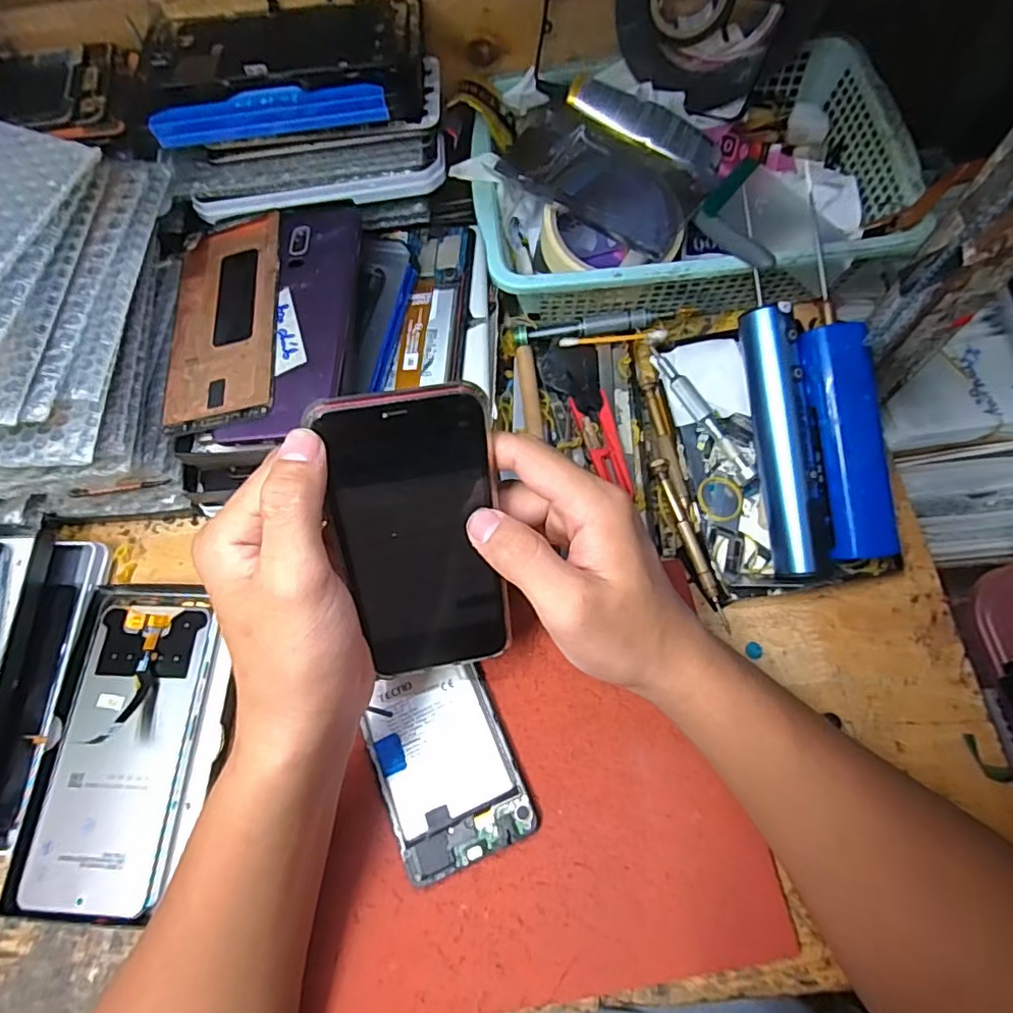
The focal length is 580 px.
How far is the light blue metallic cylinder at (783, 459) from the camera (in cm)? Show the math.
Edges: (764, 306), (801, 580)
True span ≈ 15.8 cm
Apparent span = sqrt((801 - 764)^2 + (580 - 306)^2) = 276 px
Distance from the camera = focal length * true span / apparent span = 580 * 15.8 / 276 = 33.2 cm
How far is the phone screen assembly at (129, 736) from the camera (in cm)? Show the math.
Edges: (191, 587), (80, 921)
True span ≈ 20.6 cm
Apparent span = sqrt((191 - 80)^2 + (921 - 587)^2) = 352 px
Distance from the camera = focal length * true span / apparent span = 580 * 20.6 / 352 = 33.9 cm
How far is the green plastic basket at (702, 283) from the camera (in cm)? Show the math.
Edges: (494, 283), (901, 114)
True span ≈ 30.1 cm
Apparent span = sqrt((901 - 494)^2 + (283 - 114)^2) = 441 px
Distance from the camera = focal length * true span / apparent span = 580 * 30.1 / 441 = 39.6 cm
